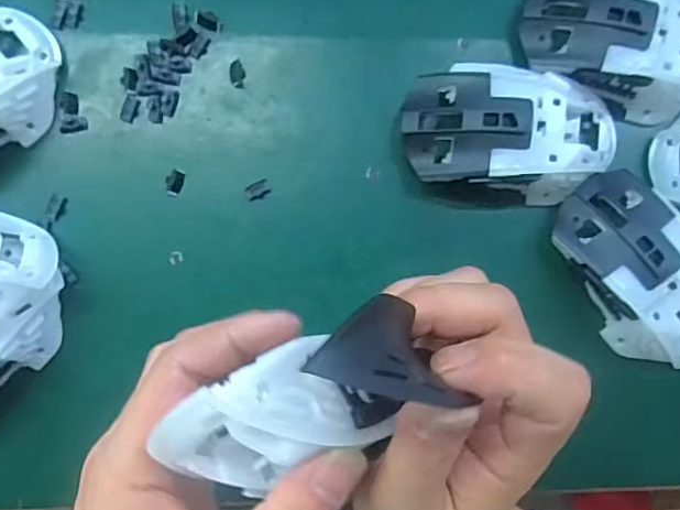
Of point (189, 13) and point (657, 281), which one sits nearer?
point (657, 281)

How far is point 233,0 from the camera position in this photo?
1.147 ft

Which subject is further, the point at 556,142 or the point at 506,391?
the point at 556,142

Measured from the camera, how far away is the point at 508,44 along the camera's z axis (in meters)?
0.349

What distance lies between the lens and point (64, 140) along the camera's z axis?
0.341m

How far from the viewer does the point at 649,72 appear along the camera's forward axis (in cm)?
32.5

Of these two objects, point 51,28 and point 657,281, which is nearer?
point 657,281

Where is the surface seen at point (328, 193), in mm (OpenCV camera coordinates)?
(-6, -32, 343)

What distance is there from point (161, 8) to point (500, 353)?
0.884 ft

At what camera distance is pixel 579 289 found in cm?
34.4

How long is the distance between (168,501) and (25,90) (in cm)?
22.2

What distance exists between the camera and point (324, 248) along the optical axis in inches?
13.42

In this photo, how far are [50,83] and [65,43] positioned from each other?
23 mm

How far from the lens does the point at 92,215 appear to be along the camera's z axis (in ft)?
1.110

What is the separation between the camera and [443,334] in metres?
0.206

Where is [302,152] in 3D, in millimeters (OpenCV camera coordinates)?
(-20, -54, 345)

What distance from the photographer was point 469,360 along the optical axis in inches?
7.04

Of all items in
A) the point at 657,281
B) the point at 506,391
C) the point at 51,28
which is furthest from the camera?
the point at 51,28

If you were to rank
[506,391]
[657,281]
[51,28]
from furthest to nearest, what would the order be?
[51,28], [657,281], [506,391]

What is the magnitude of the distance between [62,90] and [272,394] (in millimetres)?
233

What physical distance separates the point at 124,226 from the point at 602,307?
0.262 metres

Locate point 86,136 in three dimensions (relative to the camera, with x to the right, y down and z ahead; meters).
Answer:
(-0.132, -0.061, 0.341)

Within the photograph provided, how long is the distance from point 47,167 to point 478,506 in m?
0.272
